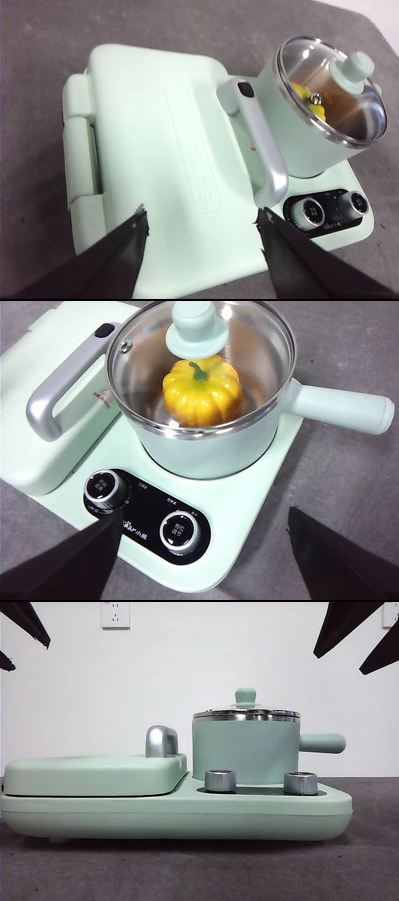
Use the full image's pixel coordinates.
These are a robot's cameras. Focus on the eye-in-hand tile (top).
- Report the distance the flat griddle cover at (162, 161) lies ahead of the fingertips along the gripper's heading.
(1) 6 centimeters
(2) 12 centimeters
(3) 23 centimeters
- 2
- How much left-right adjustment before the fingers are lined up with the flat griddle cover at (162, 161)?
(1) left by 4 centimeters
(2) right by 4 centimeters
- 1
